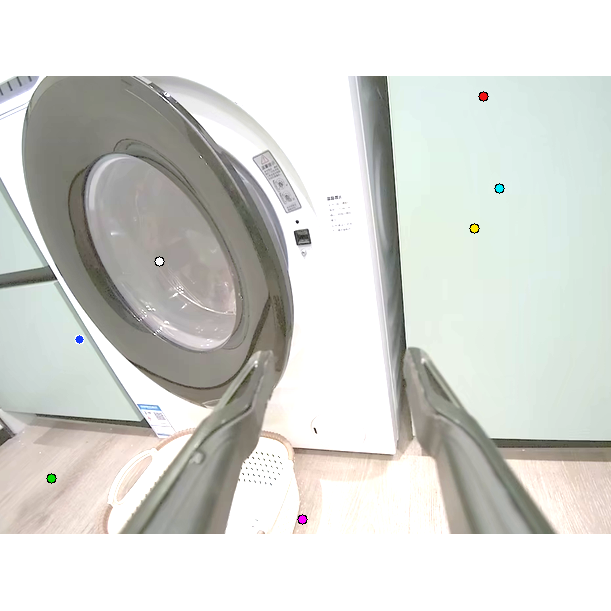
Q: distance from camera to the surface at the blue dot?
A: 72.0 cm
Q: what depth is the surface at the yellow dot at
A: 38.7 cm
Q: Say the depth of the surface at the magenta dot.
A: 58.7 cm
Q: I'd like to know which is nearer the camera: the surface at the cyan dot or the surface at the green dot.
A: The surface at the cyan dot
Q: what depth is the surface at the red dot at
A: 32.4 cm
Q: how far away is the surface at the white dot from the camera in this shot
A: 57.2 cm
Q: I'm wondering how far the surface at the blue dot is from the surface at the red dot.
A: 83.6 cm
